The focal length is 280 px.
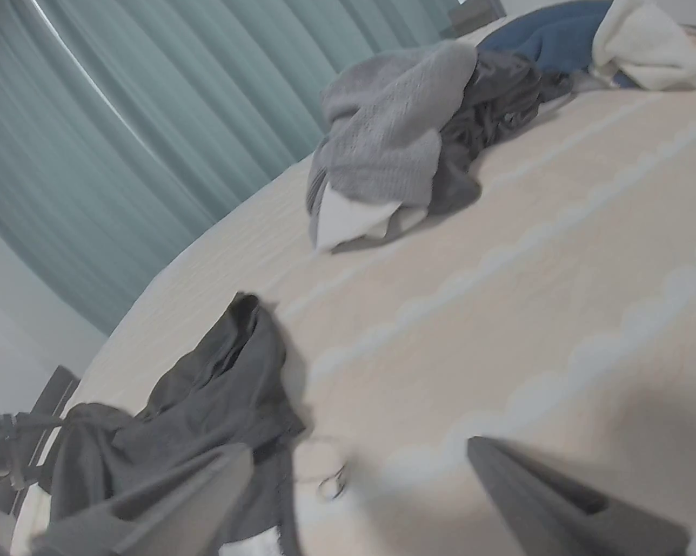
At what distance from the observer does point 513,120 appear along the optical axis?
0.234m

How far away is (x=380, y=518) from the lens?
0.267ft

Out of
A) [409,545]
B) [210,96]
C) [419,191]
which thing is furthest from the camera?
[210,96]

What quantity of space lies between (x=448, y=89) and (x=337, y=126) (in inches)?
3.99

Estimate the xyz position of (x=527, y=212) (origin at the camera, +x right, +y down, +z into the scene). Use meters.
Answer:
(0.113, -0.043, 0.158)

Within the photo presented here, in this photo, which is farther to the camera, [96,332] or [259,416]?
[96,332]

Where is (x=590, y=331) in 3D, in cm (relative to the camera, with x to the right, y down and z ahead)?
(9.6, 1.9, 8.8)

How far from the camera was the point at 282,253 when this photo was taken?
34.0cm

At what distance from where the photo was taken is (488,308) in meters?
0.126

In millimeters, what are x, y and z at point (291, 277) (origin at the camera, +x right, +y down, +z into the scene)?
(-55, -1, 273)

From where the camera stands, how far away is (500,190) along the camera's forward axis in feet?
0.626

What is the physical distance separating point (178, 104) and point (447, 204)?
1545 mm

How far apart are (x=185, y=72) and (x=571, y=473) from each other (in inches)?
66.32

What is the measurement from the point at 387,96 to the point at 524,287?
0.159m

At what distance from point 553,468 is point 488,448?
23 mm

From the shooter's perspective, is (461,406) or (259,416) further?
(259,416)

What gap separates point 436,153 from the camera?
0.592ft

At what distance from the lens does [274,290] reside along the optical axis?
27.4 cm

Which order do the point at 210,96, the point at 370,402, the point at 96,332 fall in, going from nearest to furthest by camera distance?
the point at 370,402 → the point at 210,96 → the point at 96,332

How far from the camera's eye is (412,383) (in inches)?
4.71

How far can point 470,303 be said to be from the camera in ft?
0.441

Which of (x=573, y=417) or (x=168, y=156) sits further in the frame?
(x=168, y=156)

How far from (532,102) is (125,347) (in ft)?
2.871
